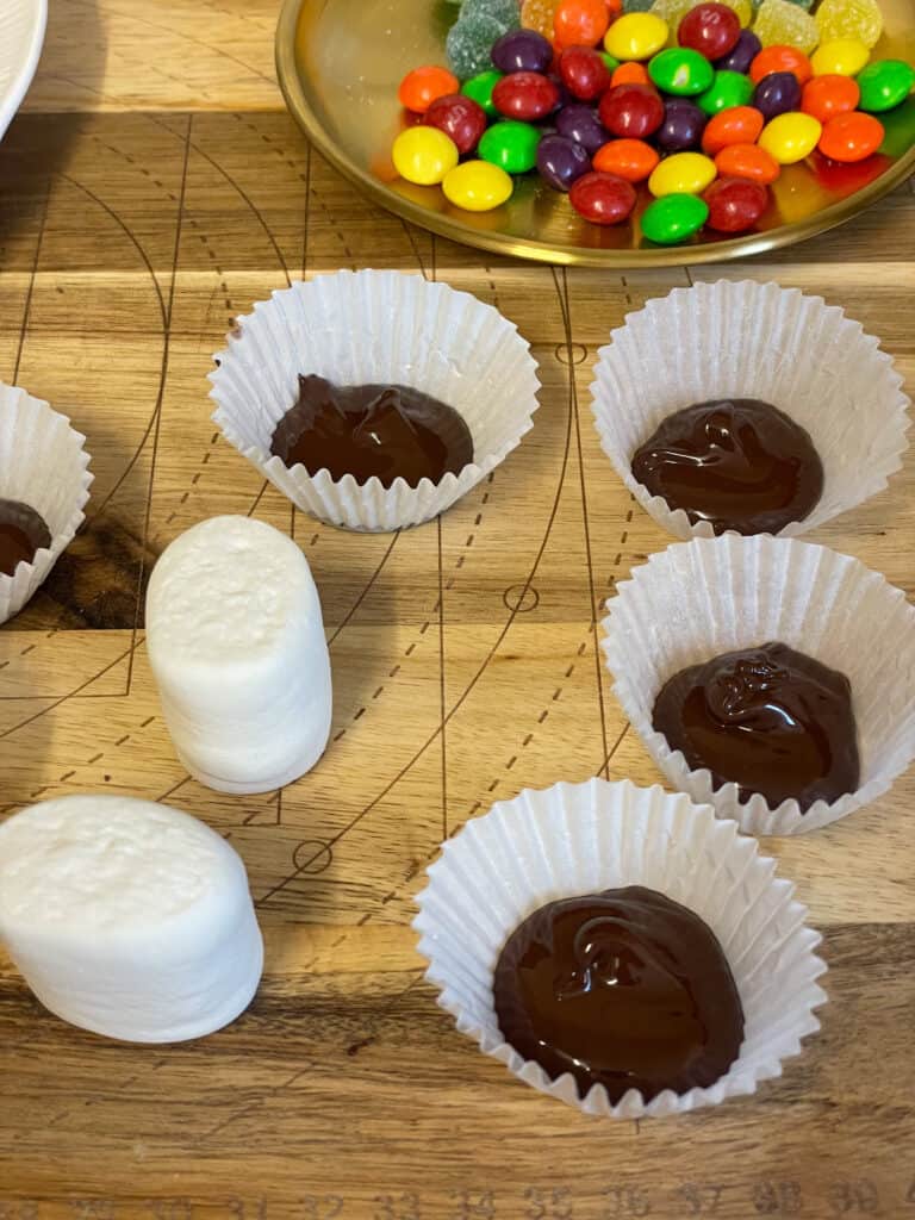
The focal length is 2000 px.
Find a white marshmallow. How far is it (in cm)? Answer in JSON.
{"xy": [240, 655], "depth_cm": 28.6}
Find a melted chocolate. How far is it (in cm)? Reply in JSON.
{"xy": [620, 994], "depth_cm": 28.1}
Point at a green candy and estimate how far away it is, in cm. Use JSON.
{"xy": [673, 218], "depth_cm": 36.8}
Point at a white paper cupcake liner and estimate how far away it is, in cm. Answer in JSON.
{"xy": [604, 860], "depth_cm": 29.8}
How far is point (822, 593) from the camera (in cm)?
32.1
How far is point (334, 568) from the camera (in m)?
0.341
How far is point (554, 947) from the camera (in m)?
0.286
